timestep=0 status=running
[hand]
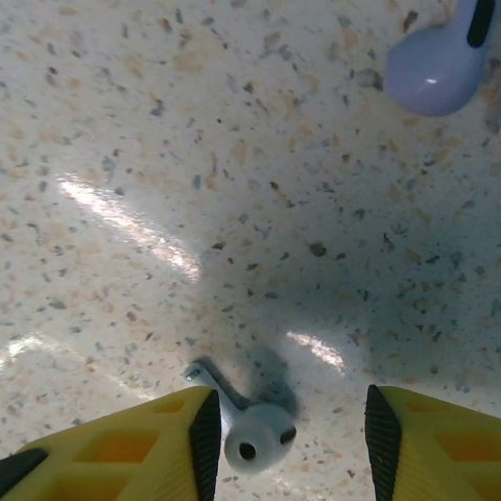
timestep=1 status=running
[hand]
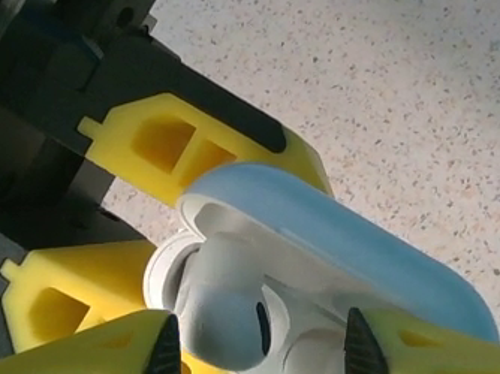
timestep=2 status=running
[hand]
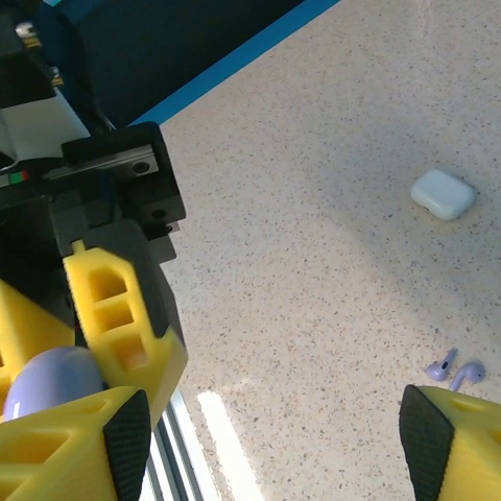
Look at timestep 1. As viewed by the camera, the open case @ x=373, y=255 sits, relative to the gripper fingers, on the right.
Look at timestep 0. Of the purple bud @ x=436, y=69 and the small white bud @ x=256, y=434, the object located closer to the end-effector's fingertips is the small white bud.
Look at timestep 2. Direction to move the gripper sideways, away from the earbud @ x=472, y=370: left.
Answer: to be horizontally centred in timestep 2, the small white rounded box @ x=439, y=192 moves left.
